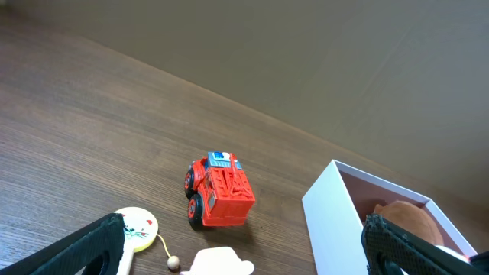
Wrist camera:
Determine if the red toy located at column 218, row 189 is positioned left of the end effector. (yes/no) yes
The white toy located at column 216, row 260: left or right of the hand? left
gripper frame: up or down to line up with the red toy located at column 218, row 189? down
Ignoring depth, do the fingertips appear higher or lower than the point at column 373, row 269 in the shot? higher
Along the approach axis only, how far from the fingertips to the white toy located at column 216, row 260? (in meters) 0.078m
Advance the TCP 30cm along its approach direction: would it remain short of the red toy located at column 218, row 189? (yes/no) no
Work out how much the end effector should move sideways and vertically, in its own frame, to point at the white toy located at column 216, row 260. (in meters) left 0.025m and down 0.122m
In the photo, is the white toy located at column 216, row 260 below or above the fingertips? below
